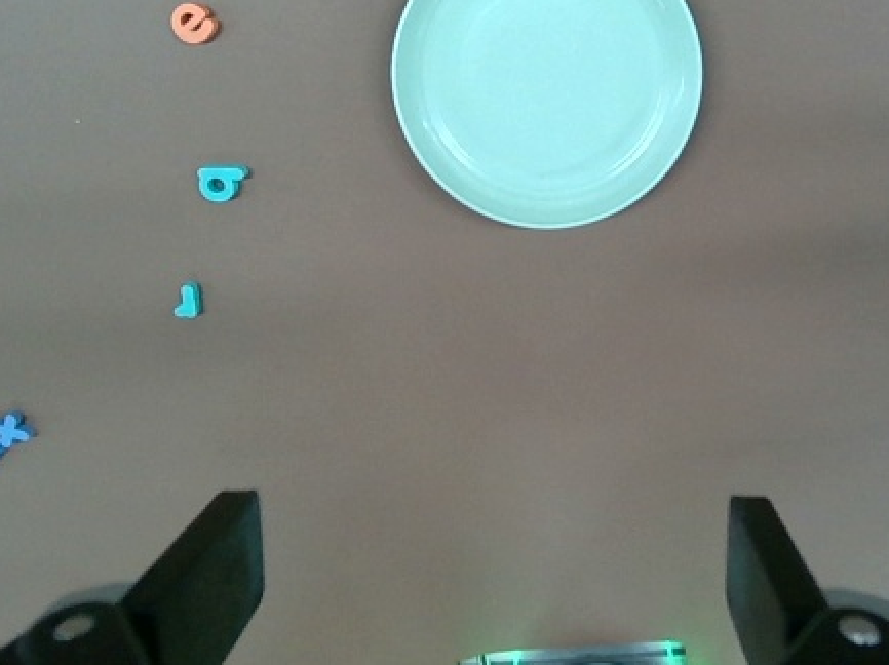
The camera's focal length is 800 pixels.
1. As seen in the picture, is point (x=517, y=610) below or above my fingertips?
Point (x=517, y=610) appears below the fingertips in the picture.
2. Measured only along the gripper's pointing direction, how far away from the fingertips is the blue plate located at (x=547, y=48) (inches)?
About 15 in along the axis.
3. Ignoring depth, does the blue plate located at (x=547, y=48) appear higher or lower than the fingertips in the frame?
In the frame, the blue plate located at (x=547, y=48) appears higher than the fingertips.
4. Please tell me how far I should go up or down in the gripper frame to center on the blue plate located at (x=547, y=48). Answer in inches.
You'd move 5 in up.
